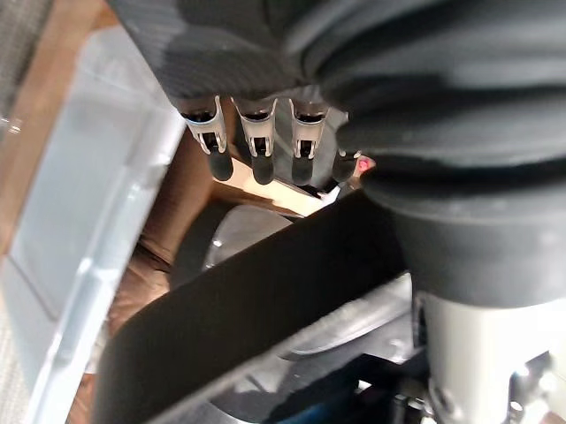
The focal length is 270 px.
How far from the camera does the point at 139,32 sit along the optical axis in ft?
0.211

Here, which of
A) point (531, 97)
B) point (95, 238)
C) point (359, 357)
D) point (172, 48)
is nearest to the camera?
point (531, 97)

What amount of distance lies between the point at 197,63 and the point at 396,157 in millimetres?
60

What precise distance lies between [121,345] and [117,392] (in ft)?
0.041

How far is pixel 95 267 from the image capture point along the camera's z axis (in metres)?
0.211

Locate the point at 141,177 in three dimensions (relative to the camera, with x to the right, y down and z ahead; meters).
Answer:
(-0.117, -0.034, 0.210)

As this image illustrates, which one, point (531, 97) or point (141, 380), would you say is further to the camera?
point (141, 380)

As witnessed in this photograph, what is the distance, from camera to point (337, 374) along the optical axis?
0.434ft

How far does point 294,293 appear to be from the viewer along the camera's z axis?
7.6 centimetres

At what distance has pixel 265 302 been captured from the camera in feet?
0.248

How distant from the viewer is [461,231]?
49 millimetres

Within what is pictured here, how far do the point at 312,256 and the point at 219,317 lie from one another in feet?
0.104

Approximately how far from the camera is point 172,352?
0.074 metres

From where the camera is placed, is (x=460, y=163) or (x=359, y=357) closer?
(x=460, y=163)

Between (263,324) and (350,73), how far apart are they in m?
0.063

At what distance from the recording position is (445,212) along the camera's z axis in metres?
0.048

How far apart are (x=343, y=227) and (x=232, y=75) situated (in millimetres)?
55

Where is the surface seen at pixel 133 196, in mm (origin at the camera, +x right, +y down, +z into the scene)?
(-124, -19, 211)

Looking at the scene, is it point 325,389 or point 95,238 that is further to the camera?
point 95,238

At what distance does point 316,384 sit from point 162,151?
0.194m

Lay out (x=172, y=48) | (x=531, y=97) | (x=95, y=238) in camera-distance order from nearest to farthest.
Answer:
(x=531, y=97), (x=172, y=48), (x=95, y=238)

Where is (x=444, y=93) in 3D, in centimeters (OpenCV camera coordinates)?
(2.6, -2.2, 4.5)

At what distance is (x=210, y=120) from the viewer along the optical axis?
0.135m
